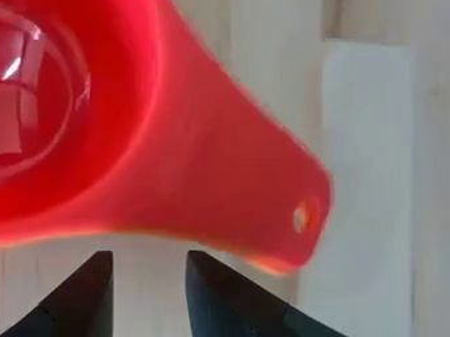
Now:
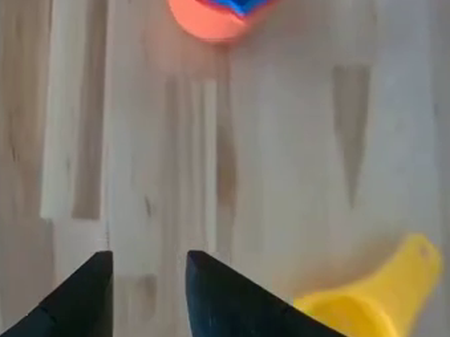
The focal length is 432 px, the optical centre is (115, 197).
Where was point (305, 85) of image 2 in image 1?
[175, 267]
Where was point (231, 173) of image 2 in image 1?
out of view
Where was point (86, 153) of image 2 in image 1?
out of view
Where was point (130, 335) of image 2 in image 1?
out of view
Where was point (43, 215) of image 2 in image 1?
out of view
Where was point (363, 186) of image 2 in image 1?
out of view
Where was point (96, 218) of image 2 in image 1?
out of view
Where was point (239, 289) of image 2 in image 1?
on the gripper
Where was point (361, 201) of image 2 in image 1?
out of view
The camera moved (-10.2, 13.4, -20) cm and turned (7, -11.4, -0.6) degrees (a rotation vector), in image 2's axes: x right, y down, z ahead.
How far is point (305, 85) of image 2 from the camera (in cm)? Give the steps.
Match in image 1: (175, 267)
Lens distortion: small
Without the rotation = (175, 267) rotated by (-7, 11.4, 0.6) degrees = (269, 329)
Parallax in y = 329 - 85 = 244 px
Pixels from centre = 329 - 197 = 132 px
Depth = (focal length * move down - pixels from centre * move ahead) / parallax = (432 * 13.4 - 132 * (-20)) / 244 = (5788.8 - (-2640)) / 244 = 8428.8 / 244 = 34.5 cm
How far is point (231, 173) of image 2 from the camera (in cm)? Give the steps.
Match in image 1: out of view, so can't triangulate
Depth by eye ≈ 33.2 cm
